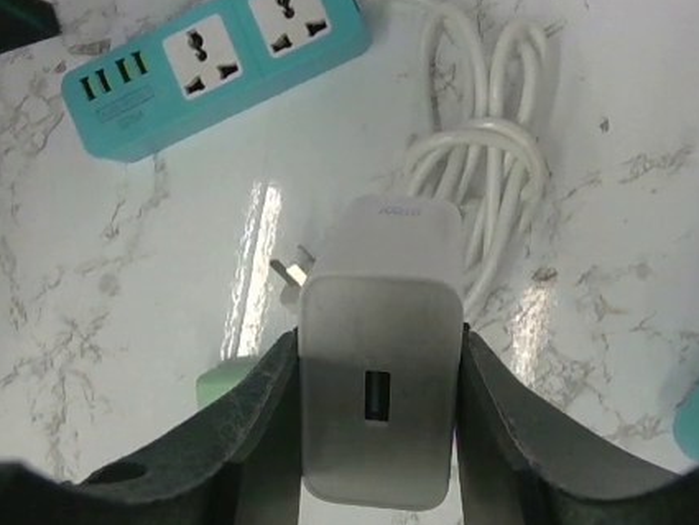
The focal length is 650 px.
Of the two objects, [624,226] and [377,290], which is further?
[624,226]

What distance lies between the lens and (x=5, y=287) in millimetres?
392

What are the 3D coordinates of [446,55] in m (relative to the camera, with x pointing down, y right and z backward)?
(-0.109, 0.051, -0.335)

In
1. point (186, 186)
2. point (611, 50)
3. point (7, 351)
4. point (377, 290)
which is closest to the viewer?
point (377, 290)

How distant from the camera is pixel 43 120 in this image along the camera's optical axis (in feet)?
1.242

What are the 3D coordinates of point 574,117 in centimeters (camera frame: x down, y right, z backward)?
(-7.5, 11.7, -32.6)

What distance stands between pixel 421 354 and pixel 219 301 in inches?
10.29

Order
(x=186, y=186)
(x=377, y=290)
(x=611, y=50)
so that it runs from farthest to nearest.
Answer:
1. (x=186, y=186)
2. (x=611, y=50)
3. (x=377, y=290)

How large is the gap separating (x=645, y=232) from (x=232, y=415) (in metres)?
0.287

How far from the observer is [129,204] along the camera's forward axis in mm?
373

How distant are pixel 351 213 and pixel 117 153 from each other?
9.21 inches

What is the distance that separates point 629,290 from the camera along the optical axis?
328 millimetres

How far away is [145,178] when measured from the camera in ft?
1.215

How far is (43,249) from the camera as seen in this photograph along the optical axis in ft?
1.264

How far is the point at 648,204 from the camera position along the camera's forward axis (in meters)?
0.323

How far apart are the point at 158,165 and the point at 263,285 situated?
0.090m

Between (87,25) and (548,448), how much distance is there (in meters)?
0.371

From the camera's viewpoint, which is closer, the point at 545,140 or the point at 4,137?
the point at 545,140

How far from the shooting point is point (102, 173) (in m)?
0.375

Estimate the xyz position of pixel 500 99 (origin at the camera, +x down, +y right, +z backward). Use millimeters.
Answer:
(-85, 79, -330)

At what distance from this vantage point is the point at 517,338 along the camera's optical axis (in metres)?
0.340

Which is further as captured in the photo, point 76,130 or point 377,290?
point 76,130
